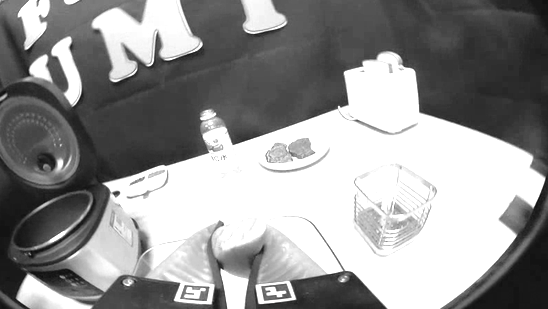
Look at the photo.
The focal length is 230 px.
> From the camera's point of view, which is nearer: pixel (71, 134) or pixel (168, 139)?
Pixel (71, 134).
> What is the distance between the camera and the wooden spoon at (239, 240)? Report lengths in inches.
4.1 inches.
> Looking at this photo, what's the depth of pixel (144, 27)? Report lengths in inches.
21.3 inches.
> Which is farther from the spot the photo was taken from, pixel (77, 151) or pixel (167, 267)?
Pixel (77, 151).
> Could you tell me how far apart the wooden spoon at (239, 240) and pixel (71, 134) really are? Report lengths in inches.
14.2 inches.
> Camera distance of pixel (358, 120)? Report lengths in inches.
25.4 inches.
